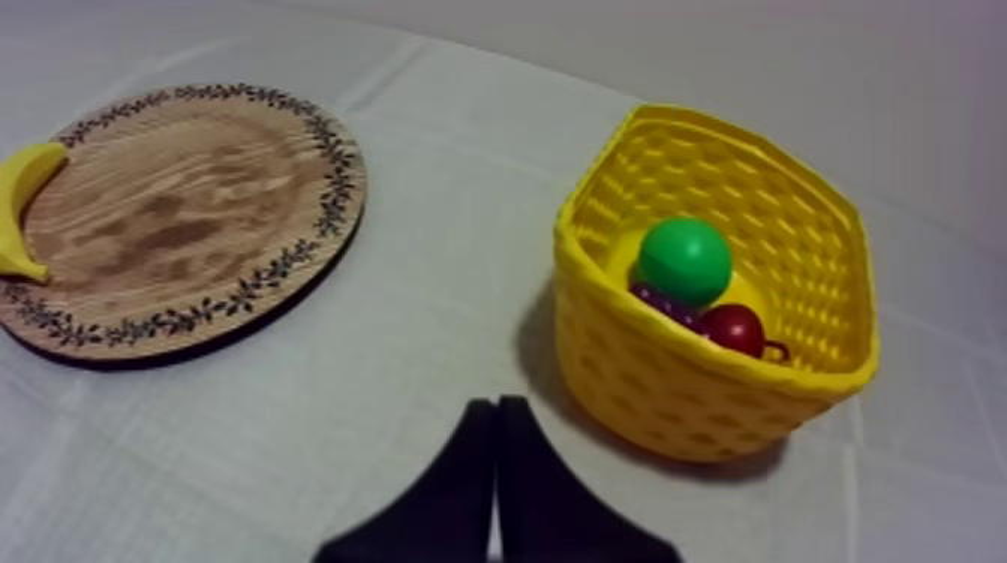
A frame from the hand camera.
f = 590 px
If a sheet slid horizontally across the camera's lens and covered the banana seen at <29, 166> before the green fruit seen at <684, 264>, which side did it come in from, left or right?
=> Left.
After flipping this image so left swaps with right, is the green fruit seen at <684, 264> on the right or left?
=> Left.
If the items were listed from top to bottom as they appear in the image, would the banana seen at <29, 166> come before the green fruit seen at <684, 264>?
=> Yes.
